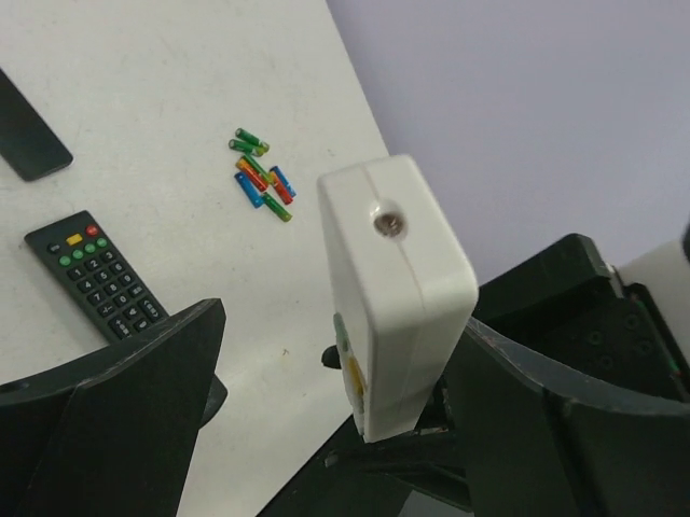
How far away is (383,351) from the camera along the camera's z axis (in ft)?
0.250

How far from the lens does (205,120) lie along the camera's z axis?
45.0cm

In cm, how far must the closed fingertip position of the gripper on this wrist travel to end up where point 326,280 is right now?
37.8

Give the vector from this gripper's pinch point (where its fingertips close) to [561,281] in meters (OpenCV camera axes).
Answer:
(0.090, -0.010, 0.014)

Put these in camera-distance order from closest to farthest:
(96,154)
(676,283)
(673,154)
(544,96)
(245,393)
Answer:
1. (676,283)
2. (96,154)
3. (245,393)
4. (673,154)
5. (544,96)

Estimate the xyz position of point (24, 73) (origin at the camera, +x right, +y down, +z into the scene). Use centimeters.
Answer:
(-24.4, -14.5, 32.1)

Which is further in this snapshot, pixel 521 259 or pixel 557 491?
pixel 521 259

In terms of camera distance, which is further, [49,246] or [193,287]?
[193,287]

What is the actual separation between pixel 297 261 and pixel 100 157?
22.6cm

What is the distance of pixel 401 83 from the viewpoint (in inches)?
29.79

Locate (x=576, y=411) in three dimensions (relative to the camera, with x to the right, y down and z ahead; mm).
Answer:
(35, 22, 62)

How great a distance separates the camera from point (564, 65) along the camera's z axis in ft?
2.041

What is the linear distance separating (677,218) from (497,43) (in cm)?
37.3

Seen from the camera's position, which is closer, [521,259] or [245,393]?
[245,393]

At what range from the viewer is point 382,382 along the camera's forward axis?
0.304ft

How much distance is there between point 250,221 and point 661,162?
577 millimetres

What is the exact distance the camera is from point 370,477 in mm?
488

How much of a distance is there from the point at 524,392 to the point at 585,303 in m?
0.108

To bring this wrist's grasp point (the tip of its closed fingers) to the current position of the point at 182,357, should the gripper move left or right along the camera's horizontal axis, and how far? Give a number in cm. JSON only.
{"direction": "left", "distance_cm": 3.8}

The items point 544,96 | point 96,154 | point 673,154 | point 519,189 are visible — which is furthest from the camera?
point 519,189

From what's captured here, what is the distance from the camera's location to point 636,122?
0.596 m

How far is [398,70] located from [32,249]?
2.148 feet

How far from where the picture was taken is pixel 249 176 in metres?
0.470

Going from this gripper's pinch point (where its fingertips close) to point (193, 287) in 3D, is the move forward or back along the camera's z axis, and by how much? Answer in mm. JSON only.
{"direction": "forward", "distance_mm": 233}

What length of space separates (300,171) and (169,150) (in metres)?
0.184

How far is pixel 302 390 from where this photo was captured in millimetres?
446

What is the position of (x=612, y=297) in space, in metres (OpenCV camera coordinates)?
(0.102, 0.013, 0.159)
